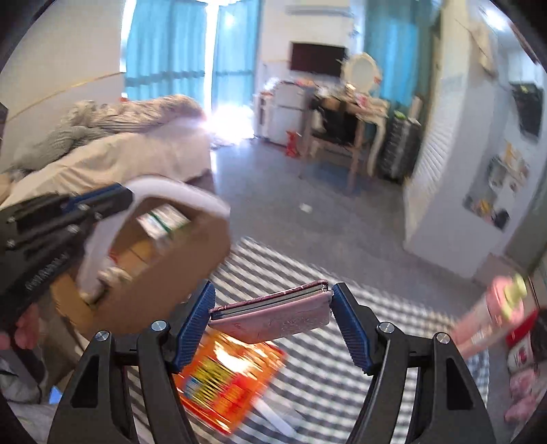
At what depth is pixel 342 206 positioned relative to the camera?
150.1 cm

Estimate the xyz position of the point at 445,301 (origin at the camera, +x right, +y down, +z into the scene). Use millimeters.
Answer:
(976, 410, 845)

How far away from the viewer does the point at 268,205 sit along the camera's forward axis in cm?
144.9

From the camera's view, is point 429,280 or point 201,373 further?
point 429,280

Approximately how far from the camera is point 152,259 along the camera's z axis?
0.21 metres

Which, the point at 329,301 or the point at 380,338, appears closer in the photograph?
the point at 380,338

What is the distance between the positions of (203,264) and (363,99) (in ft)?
7.08

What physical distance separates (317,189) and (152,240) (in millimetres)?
1503

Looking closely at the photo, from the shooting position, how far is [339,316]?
0.10m

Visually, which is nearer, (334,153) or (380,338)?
(380,338)

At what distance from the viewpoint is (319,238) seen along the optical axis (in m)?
1.22

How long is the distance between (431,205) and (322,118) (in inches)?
40.78

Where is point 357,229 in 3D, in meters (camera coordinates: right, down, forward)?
(0.547, 0.002, 1.300)

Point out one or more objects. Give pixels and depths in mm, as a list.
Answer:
- flat pink wallet [273,320]: 107 mm
- orange packet [229,375]: 206 mm

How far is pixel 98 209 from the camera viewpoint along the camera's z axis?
0.11 metres

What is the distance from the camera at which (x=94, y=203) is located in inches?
4.28

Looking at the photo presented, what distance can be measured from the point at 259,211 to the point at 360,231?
67.8 cm

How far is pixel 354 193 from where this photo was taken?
5.492ft
